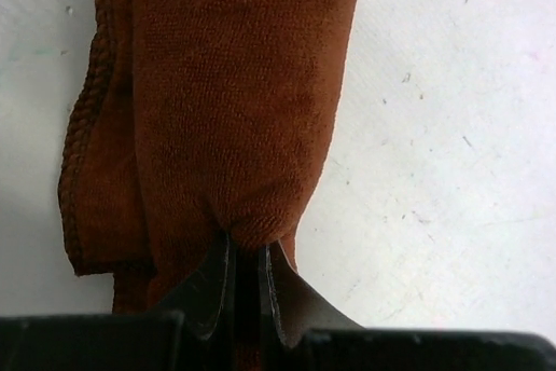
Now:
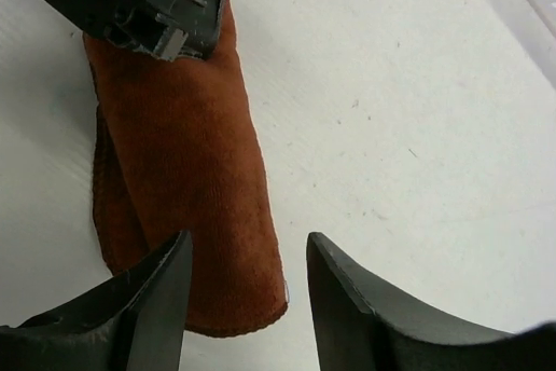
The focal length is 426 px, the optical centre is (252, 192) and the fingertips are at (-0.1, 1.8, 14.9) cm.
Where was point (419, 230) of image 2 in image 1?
[464, 235]
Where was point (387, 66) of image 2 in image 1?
[449, 28]
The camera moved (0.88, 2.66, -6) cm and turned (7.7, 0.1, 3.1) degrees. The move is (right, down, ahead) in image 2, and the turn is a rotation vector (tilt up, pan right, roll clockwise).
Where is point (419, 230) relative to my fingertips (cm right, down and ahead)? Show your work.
In image 1: (464, 235)
Lens distortion: small
Without the rotation = (464, 235) rotated by (-7.7, -0.1, -3.1) degrees = (471, 282)
Disparity in x = 471 - 419 = 52 px
Pixels from centre = 471 - 252 = 219 px
Depth = (focal length * move right - pixels from centre * move ahead) / disparity = (426 * 0.88 - 219 * (-6)) / 52 = (374.88 - (-1314)) / 52 = 1688.88 / 52 = 32.5 cm
Right of the camera = (x - centre x) * depth / focal length = (419 - 252) * 32.5 / 426 = 12.7 cm
Down from the camera = (y - centre y) * depth / focal length = (230 - 192) * 32.5 / 426 = 2.9 cm
From the fingertips = (right, down, depth) - fingertips = (12.7, 2.9, 32.5) - (-0.1, 1.8, 14.9) = (12.8, 1.1, 17.6) cm
Between the fingers? no
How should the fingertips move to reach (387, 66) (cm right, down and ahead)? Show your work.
In image 1: (449, 28)
Lens distortion: small
Without the rotation = (449, 28) rotated by (-7.7, -0.1, -3.1) degrees = (433, 81)
Disparity in x = 433 - 387 = 46 px
Pixels from centre = 433 - 252 = 181 px
Depth = (focal length * move right - pixels from centre * move ahead) / disparity = (426 * 0.88 - 181 * (-6)) / 46 = (374.88 - (-1086)) / 46 = 1460.88 / 46 = 31.8 cm
Right of the camera = (x - centre x) * depth / focal length = (387 - 252) * 31.8 / 426 = 10.1 cm
Down from the camera = (y - centre y) * depth / focal length = (66 - 192) * 31.8 / 426 = -9.4 cm
From the fingertips = (right, down, depth) - fingertips = (10.1, -9.4, 31.8) - (-0.1, 1.8, 14.9) = (10.2, -11.2, 16.9) cm
Between the fingers? no
